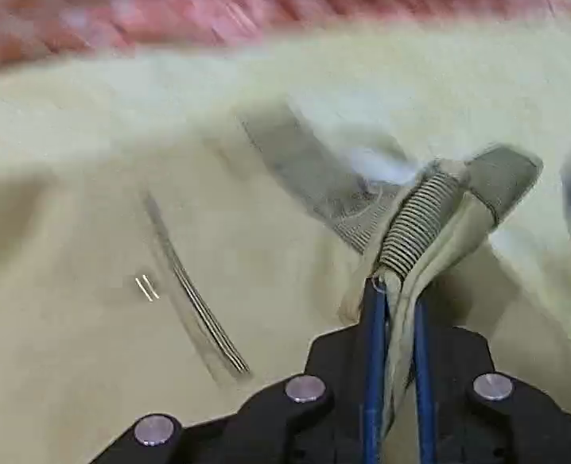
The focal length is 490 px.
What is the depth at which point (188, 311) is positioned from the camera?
0.220 m

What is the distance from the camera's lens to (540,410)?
0.223 feet

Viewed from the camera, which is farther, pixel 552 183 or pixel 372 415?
pixel 552 183

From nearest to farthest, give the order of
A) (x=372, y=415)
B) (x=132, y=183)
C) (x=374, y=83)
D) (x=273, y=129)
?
1. (x=372, y=415)
2. (x=132, y=183)
3. (x=273, y=129)
4. (x=374, y=83)

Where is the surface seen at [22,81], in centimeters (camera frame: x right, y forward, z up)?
(-22.6, 35.4, 11.3)

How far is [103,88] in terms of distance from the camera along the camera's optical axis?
34.7cm

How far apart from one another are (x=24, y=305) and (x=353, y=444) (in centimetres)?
20.0

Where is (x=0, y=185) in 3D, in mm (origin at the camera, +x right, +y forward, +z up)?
(-183, 273, 22)

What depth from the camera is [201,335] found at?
212 millimetres

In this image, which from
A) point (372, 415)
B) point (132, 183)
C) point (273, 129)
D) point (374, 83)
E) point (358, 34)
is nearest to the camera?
point (372, 415)

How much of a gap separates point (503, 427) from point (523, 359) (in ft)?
0.521

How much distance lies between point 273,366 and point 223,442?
0.136 m

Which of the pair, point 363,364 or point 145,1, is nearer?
point 363,364

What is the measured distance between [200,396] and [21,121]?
0.814 ft

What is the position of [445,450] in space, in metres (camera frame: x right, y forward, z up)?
(0.023, 0.069, -0.035)

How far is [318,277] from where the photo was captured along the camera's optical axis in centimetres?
23.7

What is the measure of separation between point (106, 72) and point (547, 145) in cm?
34.7

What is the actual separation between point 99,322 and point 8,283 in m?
0.060

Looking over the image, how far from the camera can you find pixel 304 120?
0.328 metres

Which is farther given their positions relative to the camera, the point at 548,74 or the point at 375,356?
the point at 548,74

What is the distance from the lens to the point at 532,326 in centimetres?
21.8

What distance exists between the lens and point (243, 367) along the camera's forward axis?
0.202 metres

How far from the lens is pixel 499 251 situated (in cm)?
25.2
